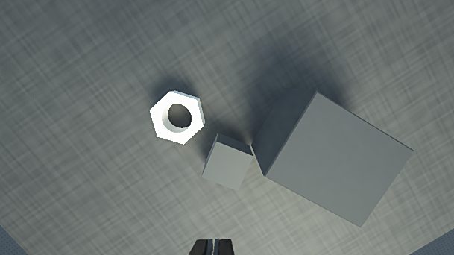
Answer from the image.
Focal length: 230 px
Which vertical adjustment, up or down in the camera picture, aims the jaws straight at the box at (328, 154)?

up

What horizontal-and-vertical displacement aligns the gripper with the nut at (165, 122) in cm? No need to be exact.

5 left / 3 up

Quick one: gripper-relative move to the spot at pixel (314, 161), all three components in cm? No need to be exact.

6 right / 2 up / 5 forward

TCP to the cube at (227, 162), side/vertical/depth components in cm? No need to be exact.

0 right / 0 up / 9 forward

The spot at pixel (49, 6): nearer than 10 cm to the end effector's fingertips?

no

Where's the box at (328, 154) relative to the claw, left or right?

right

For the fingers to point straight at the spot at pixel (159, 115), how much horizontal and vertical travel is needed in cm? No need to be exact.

5 left / 4 up

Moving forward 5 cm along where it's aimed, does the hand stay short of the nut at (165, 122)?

yes

